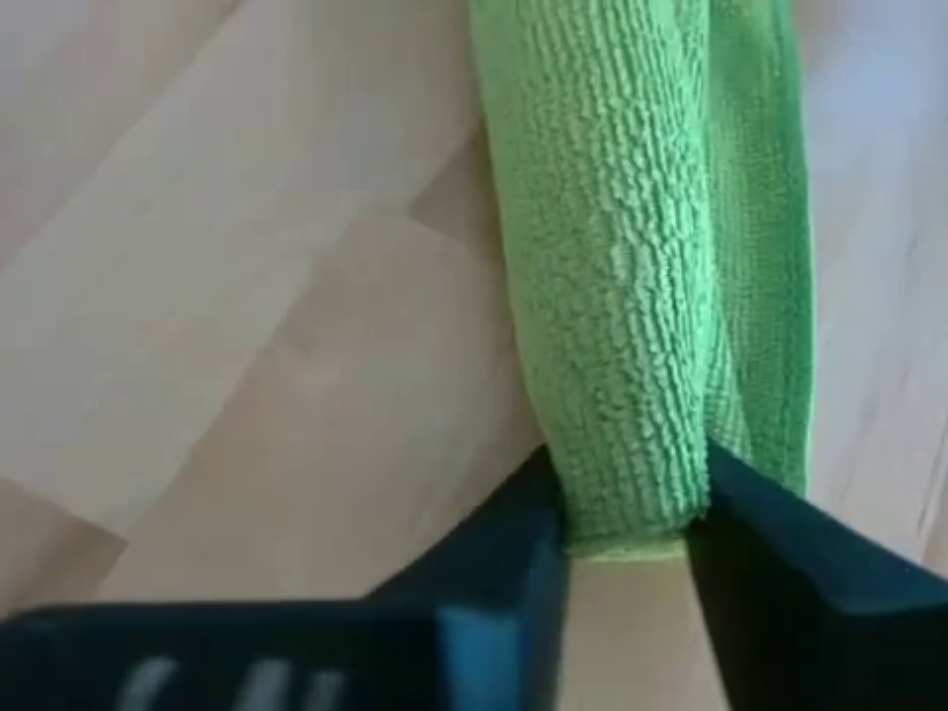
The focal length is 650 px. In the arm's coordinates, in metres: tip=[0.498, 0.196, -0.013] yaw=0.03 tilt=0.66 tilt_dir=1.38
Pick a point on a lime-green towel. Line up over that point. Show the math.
Lime-green towel: pixel (642, 87)
Going straight down, the gripper lands at: (631, 467)
Error right in the picture ≈ -0.002 m
Error up in the picture ≈ 0.058 m
Picture right, in the arm's axes = (cos(yaw), sin(yaw)) = (cos(0.03), sin(0.03)) = (1.000, 0.030)
Picture up, in the arm's axes = (-sin(yaw), cos(yaw)) = (-0.030, 1.000)
Move = error right × picture right + error up × picture up = -0.002 × (1.000, 0.030) + 0.058 × (-0.030, 1.000) = (-0.004, 0.058) m
Target = tip + move = (0.498, 0.196) + (-0.004, 0.058) = (0.494, 0.254) m
Length of the move = √((-0.004)² + 0.058²) = 0.058 m
Lined up before the move (within 0.02 m)? 0.058 ≥ 0.02, so no
